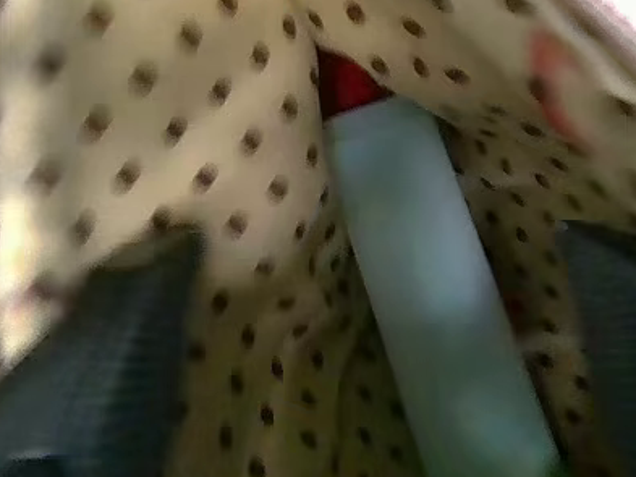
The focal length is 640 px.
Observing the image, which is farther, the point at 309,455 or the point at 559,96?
the point at 309,455

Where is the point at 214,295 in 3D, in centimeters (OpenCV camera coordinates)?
(-1.7, 0.9, 10.6)

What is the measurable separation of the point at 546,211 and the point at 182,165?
6.7 cm

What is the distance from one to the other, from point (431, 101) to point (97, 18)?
5.9cm

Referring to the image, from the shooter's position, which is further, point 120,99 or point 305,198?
point 305,198

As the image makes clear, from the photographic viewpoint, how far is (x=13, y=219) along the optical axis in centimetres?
7.5

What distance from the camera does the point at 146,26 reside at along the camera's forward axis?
8.9 cm

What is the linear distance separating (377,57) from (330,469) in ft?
0.261

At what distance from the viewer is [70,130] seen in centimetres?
8.2

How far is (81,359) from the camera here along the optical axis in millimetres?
70

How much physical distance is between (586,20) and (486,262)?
75mm

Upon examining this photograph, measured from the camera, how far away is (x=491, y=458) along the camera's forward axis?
12.1 cm

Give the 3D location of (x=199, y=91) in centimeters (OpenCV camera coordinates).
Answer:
(-1.9, -2.3, 10.1)

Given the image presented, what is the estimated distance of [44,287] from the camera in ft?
0.255

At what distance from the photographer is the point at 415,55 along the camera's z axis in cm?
10.6

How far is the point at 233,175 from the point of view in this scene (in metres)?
0.107
